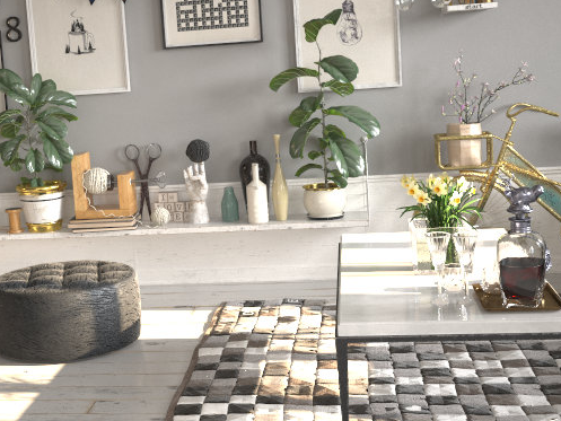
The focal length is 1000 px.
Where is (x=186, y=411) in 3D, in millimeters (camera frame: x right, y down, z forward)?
(-357, 762, 3806)

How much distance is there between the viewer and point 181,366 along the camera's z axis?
4.42 m

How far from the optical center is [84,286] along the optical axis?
4.52m

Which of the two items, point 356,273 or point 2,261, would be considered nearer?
point 356,273

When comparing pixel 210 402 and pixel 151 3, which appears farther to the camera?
pixel 151 3

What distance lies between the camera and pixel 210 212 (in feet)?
19.3

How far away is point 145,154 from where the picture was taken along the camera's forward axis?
19.2 ft

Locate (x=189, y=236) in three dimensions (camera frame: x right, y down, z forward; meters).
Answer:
(-0.54, 0.15, 5.92)

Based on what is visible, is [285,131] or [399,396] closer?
[399,396]

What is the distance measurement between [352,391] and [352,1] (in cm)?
249

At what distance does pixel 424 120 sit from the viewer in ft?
18.8

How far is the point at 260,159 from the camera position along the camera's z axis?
5.66 m

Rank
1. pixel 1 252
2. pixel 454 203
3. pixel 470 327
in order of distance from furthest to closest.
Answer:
pixel 1 252, pixel 454 203, pixel 470 327

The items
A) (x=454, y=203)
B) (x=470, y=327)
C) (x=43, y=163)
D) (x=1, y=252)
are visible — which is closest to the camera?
(x=470, y=327)

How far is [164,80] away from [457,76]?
1658 millimetres

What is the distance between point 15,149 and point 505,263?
315 centimetres

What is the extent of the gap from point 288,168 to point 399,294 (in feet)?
7.95

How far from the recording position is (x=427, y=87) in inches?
224

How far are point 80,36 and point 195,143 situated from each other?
0.95 metres

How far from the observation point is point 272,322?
197 inches

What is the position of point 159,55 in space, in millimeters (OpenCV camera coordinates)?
(-702, -901, 5755)

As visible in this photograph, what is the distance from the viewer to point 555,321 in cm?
311

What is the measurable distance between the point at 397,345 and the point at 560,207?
1545 mm
